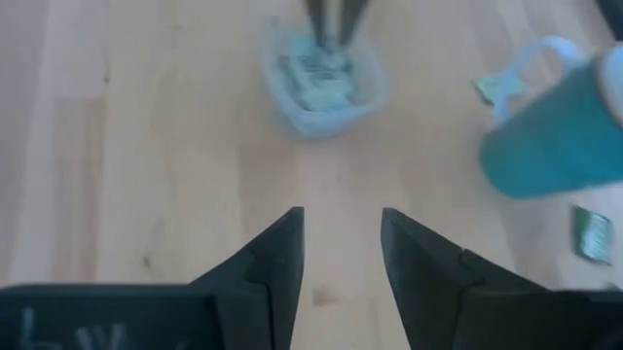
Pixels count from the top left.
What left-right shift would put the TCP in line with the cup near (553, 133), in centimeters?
17 centimeters right.
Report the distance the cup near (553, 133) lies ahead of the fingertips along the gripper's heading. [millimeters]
About 133 millimeters.
